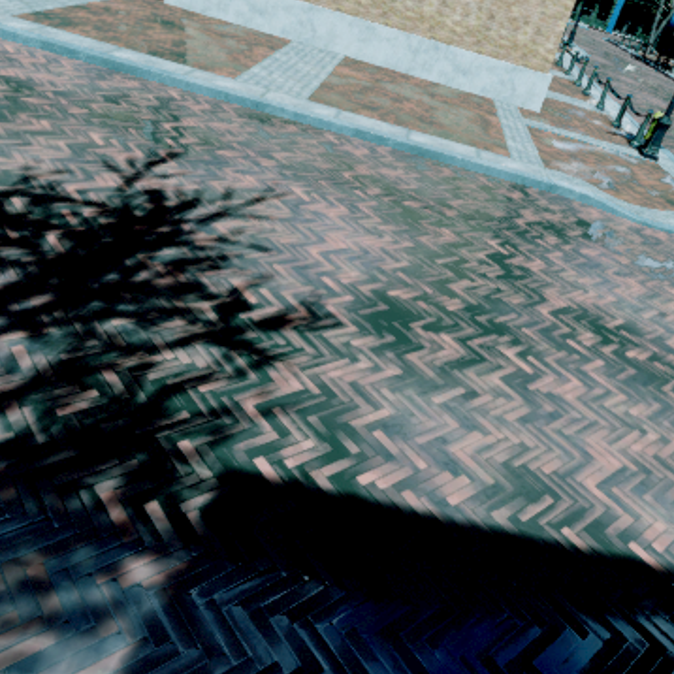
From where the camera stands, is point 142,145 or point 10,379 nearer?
point 10,379

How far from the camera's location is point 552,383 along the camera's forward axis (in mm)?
5235

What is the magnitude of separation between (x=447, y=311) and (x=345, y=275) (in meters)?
1.08

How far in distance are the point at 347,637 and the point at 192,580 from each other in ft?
2.74

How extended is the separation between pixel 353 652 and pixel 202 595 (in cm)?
80

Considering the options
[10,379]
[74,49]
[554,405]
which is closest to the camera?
[10,379]

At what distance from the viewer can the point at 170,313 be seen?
499cm

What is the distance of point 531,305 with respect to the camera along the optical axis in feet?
20.9

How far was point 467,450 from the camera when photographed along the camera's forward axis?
4306 millimetres

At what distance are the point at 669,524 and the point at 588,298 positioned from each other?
3.34 metres

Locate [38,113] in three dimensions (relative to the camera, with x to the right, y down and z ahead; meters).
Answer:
(-3.60, -2.72, 7.84)

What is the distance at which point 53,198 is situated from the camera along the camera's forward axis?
6.16 meters

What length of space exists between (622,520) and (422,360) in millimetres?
1995

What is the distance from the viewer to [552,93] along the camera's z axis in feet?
57.3

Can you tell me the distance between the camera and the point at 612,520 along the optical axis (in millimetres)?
3997

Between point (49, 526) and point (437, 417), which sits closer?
point (49, 526)

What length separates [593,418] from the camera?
491 cm

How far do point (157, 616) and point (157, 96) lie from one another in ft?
27.2

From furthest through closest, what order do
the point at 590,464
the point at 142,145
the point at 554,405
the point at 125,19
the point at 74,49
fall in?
the point at 125,19 → the point at 74,49 → the point at 142,145 → the point at 554,405 → the point at 590,464

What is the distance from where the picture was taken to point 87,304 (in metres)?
4.89

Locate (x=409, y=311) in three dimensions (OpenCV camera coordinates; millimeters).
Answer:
(717, -241, 5761)

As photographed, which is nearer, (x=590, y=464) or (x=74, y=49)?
(x=590, y=464)

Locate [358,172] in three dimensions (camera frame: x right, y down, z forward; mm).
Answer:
(342, -2339, 8622)
